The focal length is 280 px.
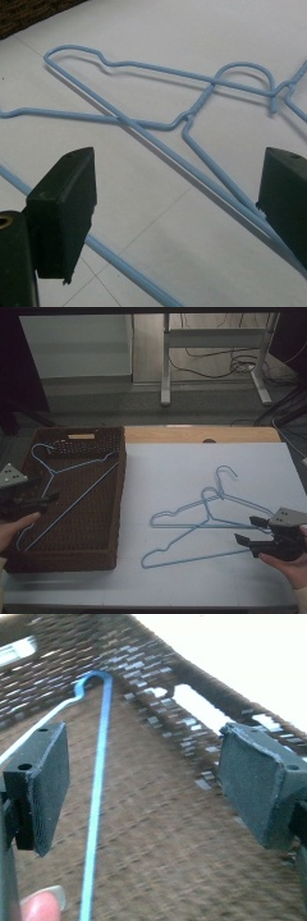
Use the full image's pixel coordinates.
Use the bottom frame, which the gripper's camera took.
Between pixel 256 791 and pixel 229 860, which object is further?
pixel 229 860

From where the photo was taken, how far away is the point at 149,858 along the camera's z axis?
248mm

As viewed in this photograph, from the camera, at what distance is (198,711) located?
27.4 centimetres

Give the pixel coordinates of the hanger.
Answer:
[96, 782]

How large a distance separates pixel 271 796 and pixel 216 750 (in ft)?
0.60

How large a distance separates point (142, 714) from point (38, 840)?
28.3 cm

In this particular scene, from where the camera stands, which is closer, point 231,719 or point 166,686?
point 231,719

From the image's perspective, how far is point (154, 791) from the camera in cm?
29.0

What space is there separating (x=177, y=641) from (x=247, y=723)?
11.76 inches

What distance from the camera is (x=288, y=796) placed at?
0.277ft

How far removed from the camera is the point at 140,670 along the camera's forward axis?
31.2 cm

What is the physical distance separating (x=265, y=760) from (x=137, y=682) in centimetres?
25.9

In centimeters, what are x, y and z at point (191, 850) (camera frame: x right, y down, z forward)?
(3.4, 7.5, 25.6)

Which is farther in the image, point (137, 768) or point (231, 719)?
point (137, 768)

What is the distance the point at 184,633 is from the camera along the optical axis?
0.48 m

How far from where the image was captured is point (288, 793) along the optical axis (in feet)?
0.28

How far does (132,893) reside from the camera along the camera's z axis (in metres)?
0.23

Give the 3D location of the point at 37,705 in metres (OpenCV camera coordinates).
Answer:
(-0.152, -0.081, 0.351)
